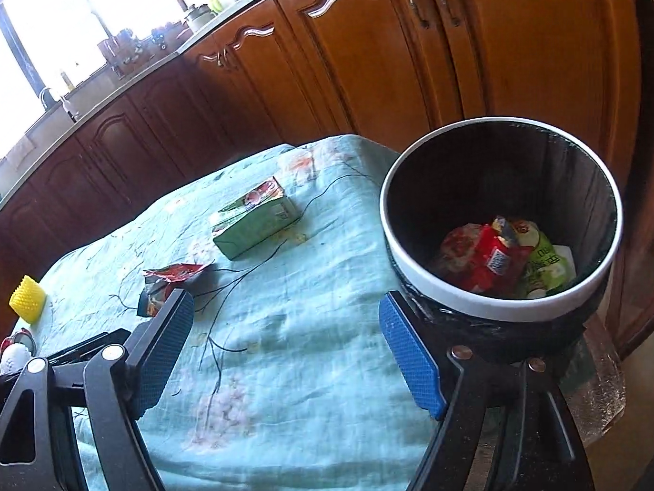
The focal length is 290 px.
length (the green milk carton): 8.3 centimetres
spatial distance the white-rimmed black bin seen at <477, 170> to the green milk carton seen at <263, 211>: 22.2 centimetres
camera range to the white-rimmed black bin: 24.8 centimetres
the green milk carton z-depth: 28.1 centimetres
